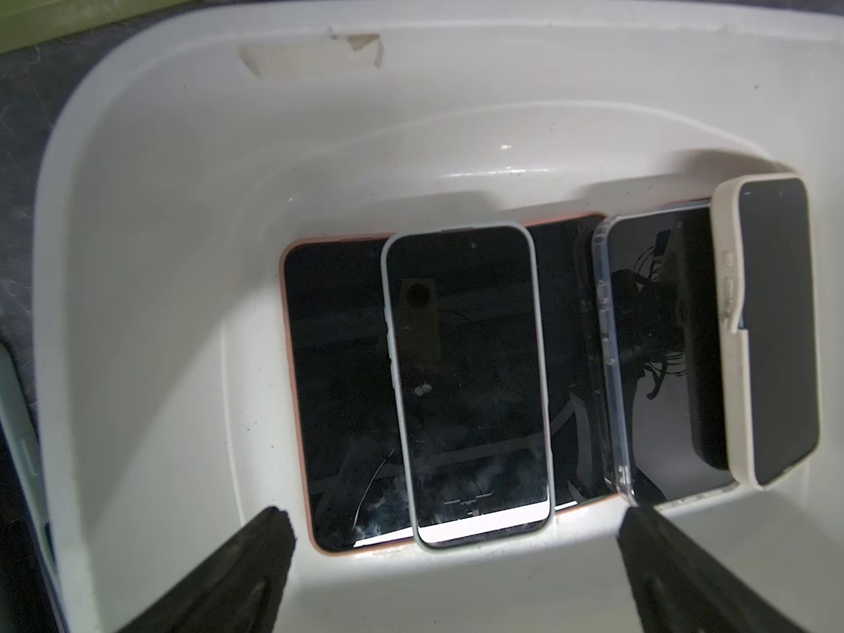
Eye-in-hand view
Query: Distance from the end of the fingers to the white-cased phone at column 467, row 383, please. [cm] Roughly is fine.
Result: 8 cm
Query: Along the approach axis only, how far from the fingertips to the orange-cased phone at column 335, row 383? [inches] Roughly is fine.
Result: 3 in
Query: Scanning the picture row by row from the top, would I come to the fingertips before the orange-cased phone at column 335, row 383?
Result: no
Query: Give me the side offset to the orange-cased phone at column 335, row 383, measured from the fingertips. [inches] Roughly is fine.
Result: 2 in to the left
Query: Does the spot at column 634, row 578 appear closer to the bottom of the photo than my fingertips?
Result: yes
